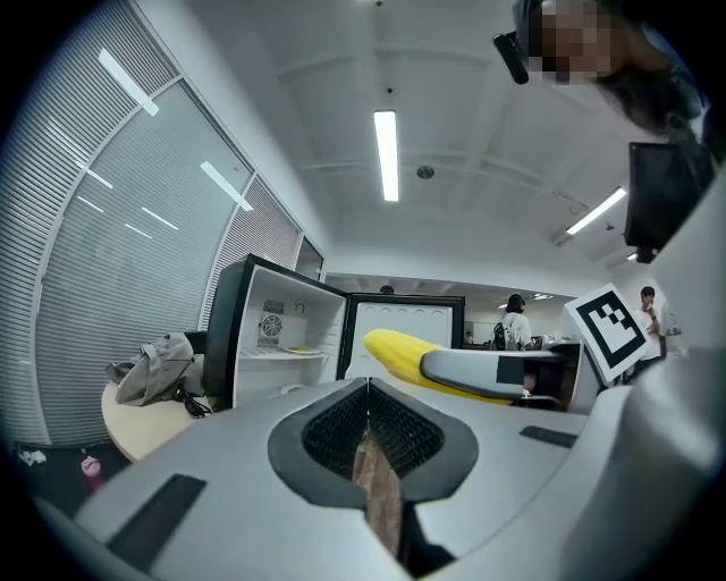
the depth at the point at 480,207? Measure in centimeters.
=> Somewhere near 264 cm.
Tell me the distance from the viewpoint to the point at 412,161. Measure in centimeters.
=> I'd say 218 cm.
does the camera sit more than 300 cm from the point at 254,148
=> nope
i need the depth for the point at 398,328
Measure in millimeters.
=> I'd say 567 mm.
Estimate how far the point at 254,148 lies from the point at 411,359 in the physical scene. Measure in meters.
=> Looks like 2.15 m.
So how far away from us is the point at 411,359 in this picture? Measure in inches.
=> I'd say 6 in.
